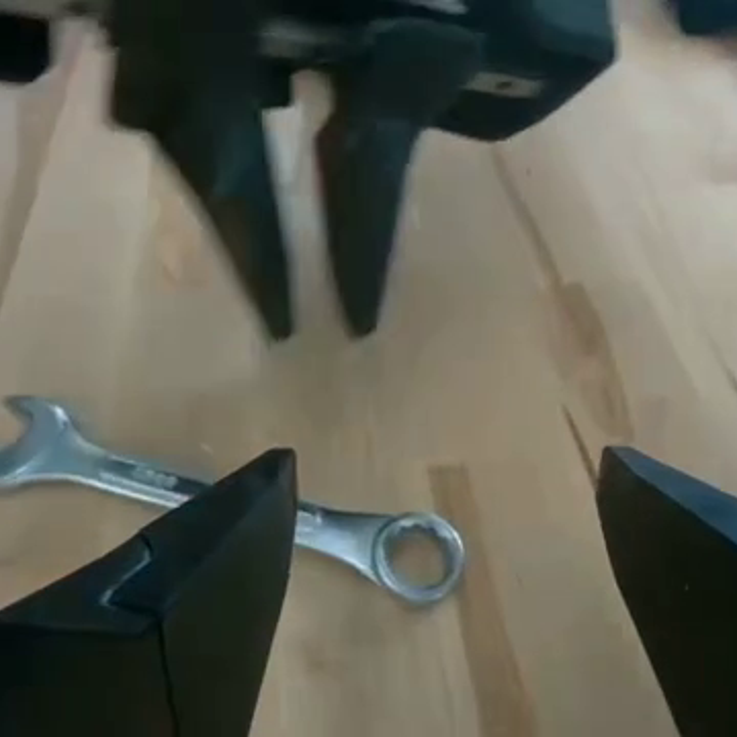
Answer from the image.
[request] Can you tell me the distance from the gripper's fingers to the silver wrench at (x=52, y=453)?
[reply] 0.134 m
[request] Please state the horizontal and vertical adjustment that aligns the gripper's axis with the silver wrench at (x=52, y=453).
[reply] 0.110 m to the left, 0.033 m down
